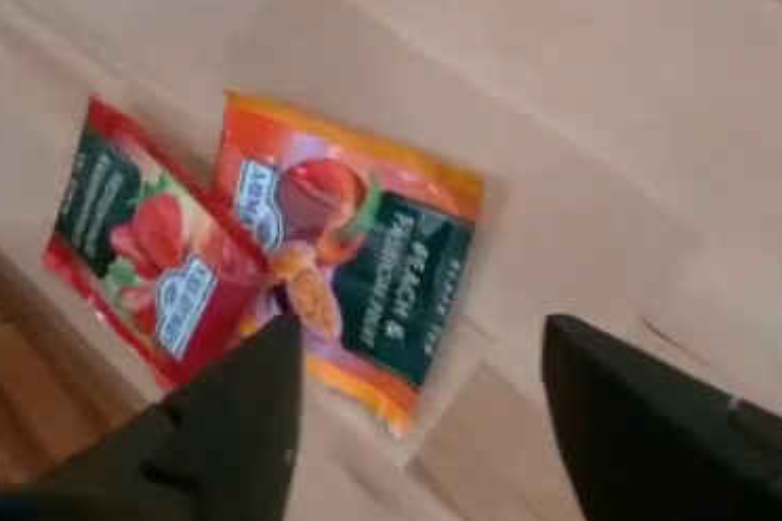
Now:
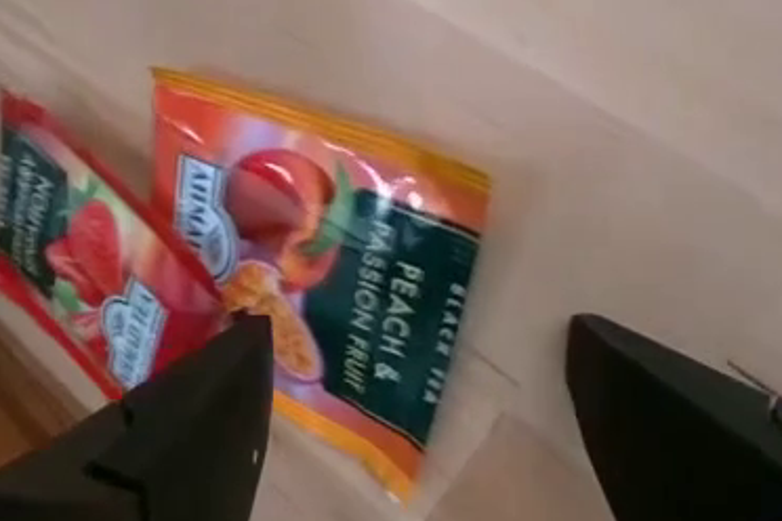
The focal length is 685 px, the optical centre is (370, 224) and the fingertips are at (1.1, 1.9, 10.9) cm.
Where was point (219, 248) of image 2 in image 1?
[268, 232]
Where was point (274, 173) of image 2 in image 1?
[319, 176]
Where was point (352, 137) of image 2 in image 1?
[382, 151]
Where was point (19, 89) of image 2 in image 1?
[108, 100]
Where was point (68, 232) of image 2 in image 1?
[134, 217]
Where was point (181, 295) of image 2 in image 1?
[232, 268]
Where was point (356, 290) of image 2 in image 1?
[379, 265]
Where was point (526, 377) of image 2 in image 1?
[500, 335]
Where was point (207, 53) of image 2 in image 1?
[272, 82]
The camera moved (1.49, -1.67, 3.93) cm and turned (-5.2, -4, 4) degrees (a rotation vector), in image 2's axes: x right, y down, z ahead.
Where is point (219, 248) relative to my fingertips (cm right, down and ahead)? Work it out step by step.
Same point in image 1: (268, 232)
Lens distortion: small
Without the rotation = (268, 232) rotated by (5.2, 4, -4) degrees = (315, 175)
Disparity in x = 315 - 219 = 96 px
Pixels from centre = 315 - 370 = -55 px
Depth = (focal length × move right - pixels from centre × move ahead) / disparity = (685 × 1.49 - (-55) × 3.93) / 96 = (1020.65 - (-216.15)) / 96 = 1236.8 / 96 = 12.9 cm
Right of the camera = (x - centre x) × depth / focal length = (219 - 370) × 12.9 / 685 = -2.8 cm
Down from the camera = (y - centre y) × depth / focal length = (248 - 224) × 12.9 / 685 = 0.5 cm
Offset = (right, down, depth) - fingertips = (-2.8, 0.5, 12.9) - (1.1, 1.9, 10.9) = (-3.9, -1.4, 2.0) cm
Between the fingers? no
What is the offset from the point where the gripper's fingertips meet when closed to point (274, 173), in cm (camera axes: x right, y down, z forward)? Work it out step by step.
Same point in image 1: (319, 176)
Lens distortion: small
Without the rotation = (319, 176) rotated by (5.2, 4, -4) degrees = (361, 115)
Disparity in x = 361 - 274 = 87 px
Pixels from centre = 361 - 370 = -9 px
Depth = (focal length × move right - pixels from centre × move ahead) / disparity = (685 × 1.49 - (-9) × 3.93) / 87 = (1020.65 - (-35.37)) / 87 = 1056.02 / 87 = 12.1 cm
Right of the camera = (x - centre x) × depth / focal length = (274 - 370) × 12.1 / 685 = -1.7 cm
Down from the camera = (y - centre y) × depth / focal length = (173 - 224) × 12.1 / 685 = -0.9 cm
Offset = (right, down, depth) - fingertips = (-1.7, -0.9, 12.1) - (1.1, 1.9, 10.9) = (-2.8, -2.8, 1.2) cm
Between the fingers? no
